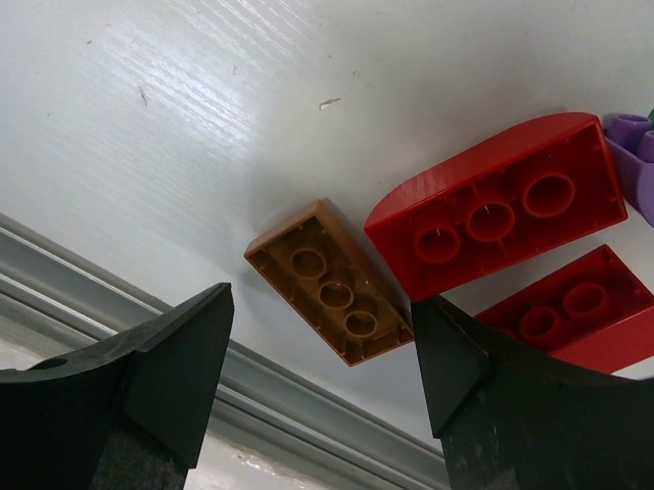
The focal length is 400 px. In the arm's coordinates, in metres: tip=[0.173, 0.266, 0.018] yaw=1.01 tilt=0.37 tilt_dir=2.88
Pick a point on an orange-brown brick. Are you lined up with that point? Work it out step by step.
Orange-brown brick: pixel (329, 281)
Going straight down, the gripper lands at: (320, 293)
Error right in the image ≈ 0.004 m
Error up in the image ≈ 0.011 m
Image right, in the arm's axes = (cos(yaw), sin(yaw)) = (cos(1.01), sin(1.01)) = (0.532, 0.847)
Image up, in the arm's axes = (-sin(yaw), cos(yaw)) = (-0.847, 0.532)
Move = error right * image right + error up * image up = 0.004 * (0.532, 0.847) + 0.011 * (-0.847, 0.532) = (-0.007, 0.009) m
Goal = tip + move = (0.173, 0.266) + (-0.007, 0.009) = (0.166, 0.275) m
Length of the move = sqrt((-0.007)^2 + 0.009^2) = 0.011 m
Lined up (within 0.02 m)? 0.011 < 0.02, so yes
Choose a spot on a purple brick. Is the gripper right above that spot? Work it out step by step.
Purple brick: pixel (634, 149)
Going straight down, the gripper lands at: (320, 293)
Error right in the image ≈ 0.084 m
Error up in the image ≈ 0.061 m
Image right, in the arm's axes = (cos(yaw), sin(yaw)) = (cos(1.01), sin(1.01)) = (0.532, 0.847)
Image up, in the arm's axes = (-sin(yaw), cos(yaw)) = (-0.847, 0.532)
Move = error right * image right + error up * image up = 0.084 * (0.532, 0.847) + 0.061 * (-0.847, 0.532) = (-0.007, 0.104) m
Goal = tip + move = (0.173, 0.266) + (-0.007, 0.104) = (0.166, 0.370) m
Length of the move = sqrt((-0.007)^2 + 0.104^2) = 0.104 m
Lined up (within 0.02 m)? 0.104 >= 0.02, so no
